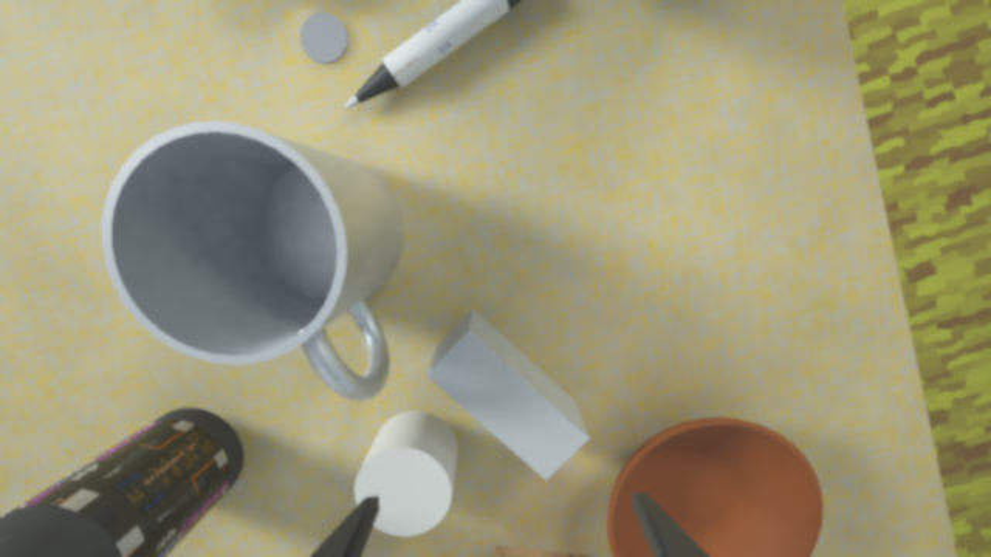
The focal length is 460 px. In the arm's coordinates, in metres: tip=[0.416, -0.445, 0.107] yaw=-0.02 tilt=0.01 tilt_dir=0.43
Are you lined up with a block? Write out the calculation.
Block: at (508, 395)
Spot straight below the gripper: (502, 412)
Offset right in the image ~ 0.003 m
Offset up in the image ~ 0.008 m
Image right, in the arm's axes = (cos(yaw), sin(yaw)) = (cos(-0.02), sin(-0.02)) = (1.000, -0.020)
Image up, in the arm's axes = (-sin(yaw), cos(yaw)) = (0.020, 1.000)
Move = offset right * image right + offset up * image up = 0.003 * (1.000, -0.020) + 0.008 * (0.020, 1.000) = (0.003, 0.008) m
New position = tip + move = (0.416, -0.445) + (0.003, 0.008) = (0.419, -0.437) m
Distance to move = sqrt(0.003**2 + 0.008**2) = 0.009 m
Lined up (within 0.02 m)? 0.009 < 0.02, so yes
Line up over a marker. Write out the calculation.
Marker: at (431, 45)
Spot straight below the gripper: (502, 412)
Offset right in the image ~ -0.029 m
Offset up in the image ~ 0.167 m
Image right, in the arm's axes = (cos(yaw), sin(yaw)) = (cos(-0.02), sin(-0.02)) = (1.000, -0.020)
Image up, in the arm's axes = (-sin(yaw), cos(yaw)) = (0.020, 1.000)
Move = offset right * image right + offset up * image up = -0.029 * (1.000, -0.020) + 0.167 * (0.020, 1.000) = (-0.026, 0.168) m
New position = tip + move = (0.416, -0.445) + (-0.026, 0.168) = (0.390, -0.277) m
Distance to move = sqrt((-0.026)**2 + 0.168**2) = 0.170 m
Lined up to begin with (within 0.02 m)? 0.170 >= 0.02, so no
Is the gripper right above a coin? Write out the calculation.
Coin: at (324, 37)
Spot straight below the gripper: (502, 412)
Offset right in the image ~ -0.083 m
Offset up in the image ~ 0.176 m
Image right, in the arm's axes = (cos(yaw), sin(yaw)) = (cos(-0.02), sin(-0.02)) = (1.000, -0.020)
Image up, in the arm's axes = (-sin(yaw), cos(yaw)) = (0.020, 1.000)
Move = offset right * image right + offset up * image up = -0.083 * (1.000, -0.020) + 0.176 * (0.020, 1.000) = (-0.079, 0.178) m
New position = tip + move = (0.416, -0.445) + (-0.079, 0.178) = (0.337, -0.267) m
Distance to move = sqrt((-0.079)**2 + 0.178**2) = 0.195 m
Lined up (within 0.02 m)? 0.195 >= 0.02, so no
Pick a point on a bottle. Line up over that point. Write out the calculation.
Bottle: at (132, 492)
Spot straight below the gripper: (502, 412)
Offset right in the image ~ -0.155 m
Offset up in the image ~ -0.021 m
Image right, in the arm's axes = (cos(yaw), sin(yaw)) = (cos(-0.02), sin(-0.02)) = (1.000, -0.020)
Image up, in the arm's axes = (-sin(yaw), cos(yaw)) = (0.020, 1.000)
Move = offset right * image right + offset up * image up = -0.155 * (1.000, -0.020) + (-0.021) * (0.020, 1.000) = (-0.155, -0.018) m
New position = tip + move = (0.416, -0.445) + (-0.155, -0.018) = (0.261, -0.463) m
Distance to move = sqrt((-0.155)**2 + (-0.018)**2) = 0.156 m
Lined up to begin with (within 0.02 m)? 0.156 >= 0.02, so no
